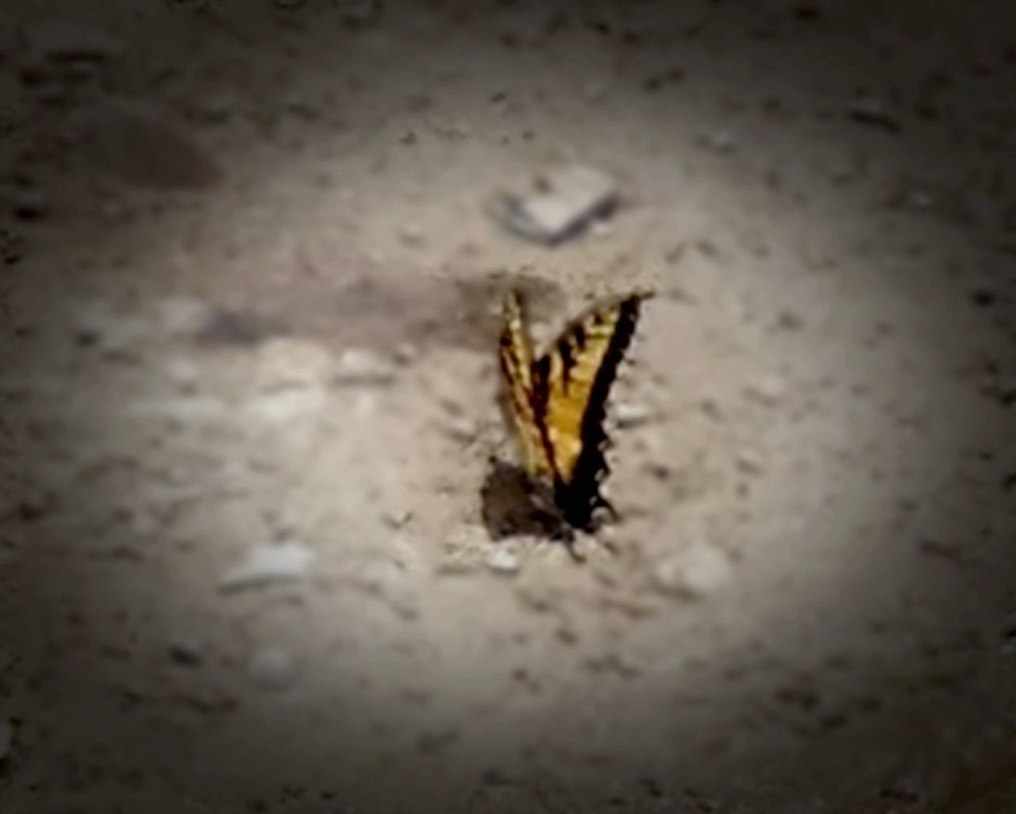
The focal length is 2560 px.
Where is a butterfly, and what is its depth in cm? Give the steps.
Pixel: (567, 399)
Edges: (565, 519), (573, 320)
Span in the image = √((573 - 565)² + (519 - 320)²) = 199 px
Physical span ≈ 4.3 cm
Depth = focal length · physical span / span in the image = 2560 · 4.3 / 199 = 55.3 cm
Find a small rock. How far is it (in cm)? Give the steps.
Pixel: (144, 147)
Edges: (75, 120), (221, 178)
Span in the image = √((221 - 75)² + (178 - 120)²) = 157 px
Physical span ≈ 3.6 cm
Depth = focal length · physical span / span in the image = 2560 · 3.6 / 157 = 58.7 cm
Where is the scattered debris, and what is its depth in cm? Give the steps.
Pixel: (559, 204)
Edges: (502, 221), (616, 187)
Span in the image = √((616 - 502)² + (221 - 187)²) = 119 px
Physical span ≈ 2.7 cm
Depth = focal length · physical span / span in the image = 2560 · 2.7 / 119 = 58.1 cm
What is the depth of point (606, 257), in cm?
57.4
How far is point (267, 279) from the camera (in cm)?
57.2
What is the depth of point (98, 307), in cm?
56.2
